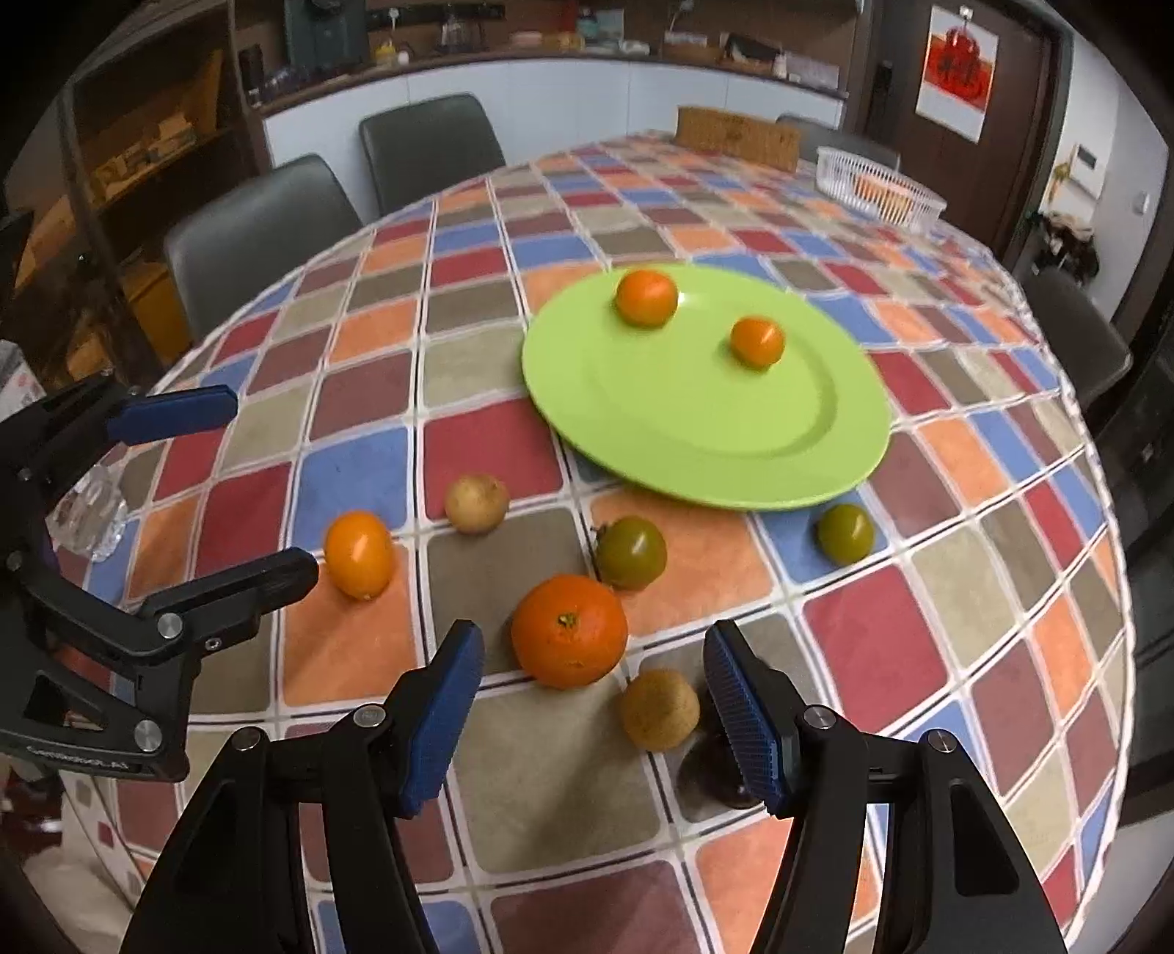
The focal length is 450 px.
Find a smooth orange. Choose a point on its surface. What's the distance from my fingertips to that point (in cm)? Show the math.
Where the fingertips would meet: at (597, 630), depth ≈ 12.9 cm
Smooth orange: at (569, 630), depth ≈ 14.2 cm
Ahead = object depth - fingertip depth = 14.2 - 12.9 = 1.3 cm
Right of the fingertips ≈ -0.9 cm
Down from the fingertips ≈ 0.4 cm
Straight-line distance = √(ahead² + right² + down²) = √(1.3² + (-0.9)² + 0.4²) = 1.6 cm
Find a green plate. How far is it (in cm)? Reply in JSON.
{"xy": [662, 405], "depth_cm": 23.7}
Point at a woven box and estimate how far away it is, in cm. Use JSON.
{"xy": [706, 130], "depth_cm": 65.1}
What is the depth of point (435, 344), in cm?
27.7
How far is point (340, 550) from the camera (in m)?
0.162
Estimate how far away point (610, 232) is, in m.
0.385
